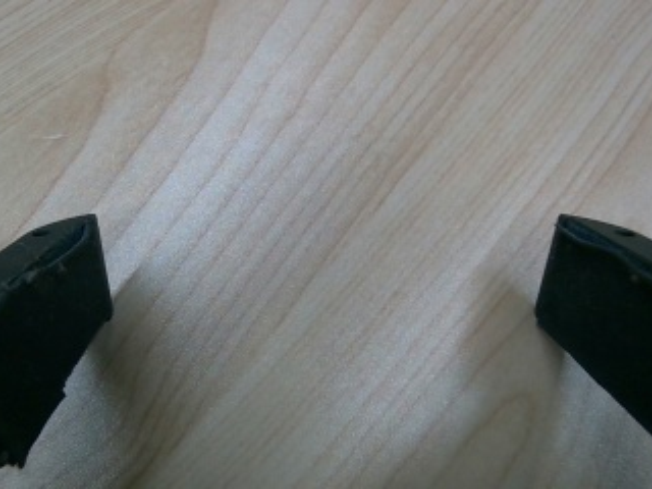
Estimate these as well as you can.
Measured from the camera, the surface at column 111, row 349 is 9cm away.
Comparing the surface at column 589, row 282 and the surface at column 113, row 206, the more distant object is the surface at column 113, row 206.
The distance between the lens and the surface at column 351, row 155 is 11cm.
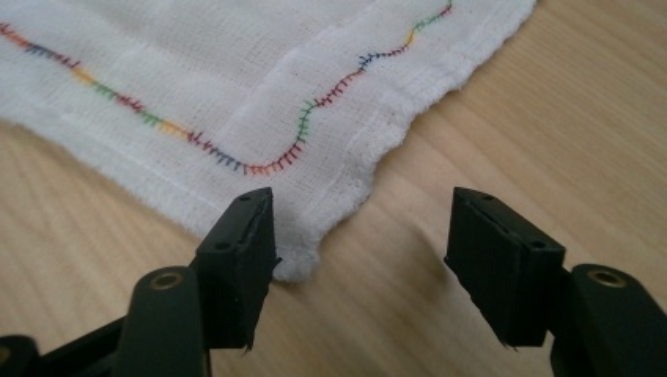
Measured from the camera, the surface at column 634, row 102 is 14cm away.
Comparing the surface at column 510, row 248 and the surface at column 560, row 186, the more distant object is the surface at column 560, row 186.
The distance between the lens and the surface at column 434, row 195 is 12cm.
